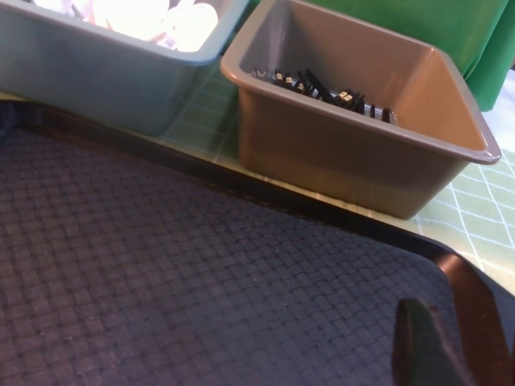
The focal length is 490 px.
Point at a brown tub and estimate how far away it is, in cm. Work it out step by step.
Position in the image: (374, 141)
Opposite edges: (220, 66), (498, 160)
Size in the image = √((498 - 220)² + (160 - 66)²) = 293 px
True size ≈ 20.6 cm
Depth = focal length · true size / size in the image = 490 · 20.6 / 293 = 34.5 cm
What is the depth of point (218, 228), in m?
0.331
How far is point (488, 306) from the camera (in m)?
0.302
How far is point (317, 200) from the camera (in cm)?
36.9
